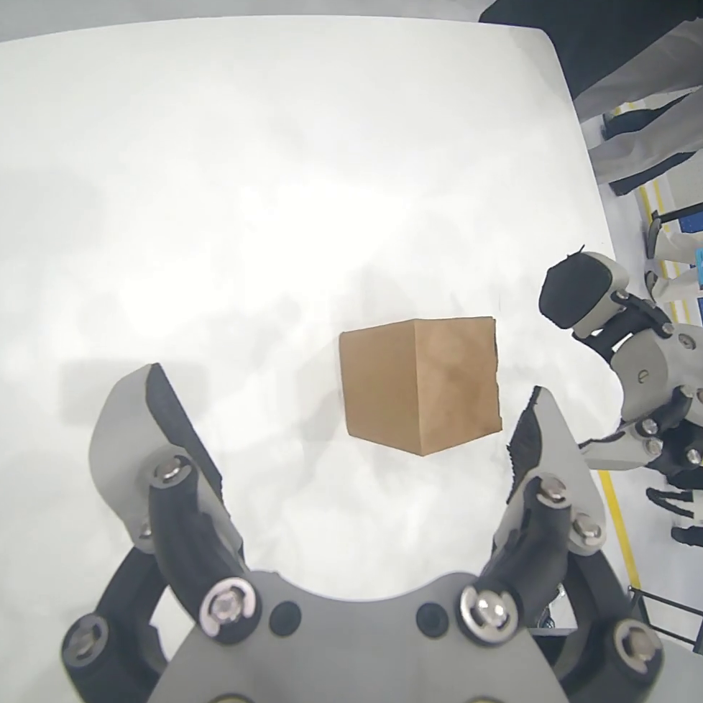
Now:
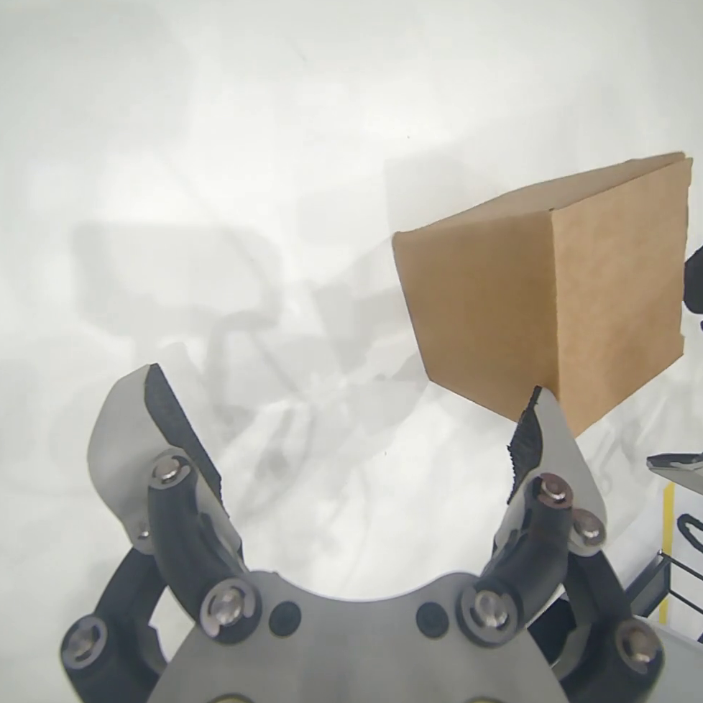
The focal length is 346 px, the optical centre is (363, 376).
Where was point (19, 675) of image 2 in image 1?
[45, 685]
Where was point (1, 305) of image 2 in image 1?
[75, 378]
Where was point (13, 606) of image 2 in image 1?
[51, 611]
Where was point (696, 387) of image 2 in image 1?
[571, 408]
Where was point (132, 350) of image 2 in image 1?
hidden
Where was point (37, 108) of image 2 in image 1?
[104, 264]
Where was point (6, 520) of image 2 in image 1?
[58, 532]
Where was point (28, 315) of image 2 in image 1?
[91, 384]
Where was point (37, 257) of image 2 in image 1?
[100, 348]
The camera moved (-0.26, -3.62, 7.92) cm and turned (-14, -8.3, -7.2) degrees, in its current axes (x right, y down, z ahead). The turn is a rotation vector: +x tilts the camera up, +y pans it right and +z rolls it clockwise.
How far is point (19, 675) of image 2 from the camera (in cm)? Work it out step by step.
In image 1: (45, 685)
Lens distortion: too large to triangulate
Estimated depth ≈ 12.9 cm
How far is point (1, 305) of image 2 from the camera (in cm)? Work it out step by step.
In image 1: (75, 378)
Lens distortion: too large to triangulate
Estimated depth ≈ 10.1 cm
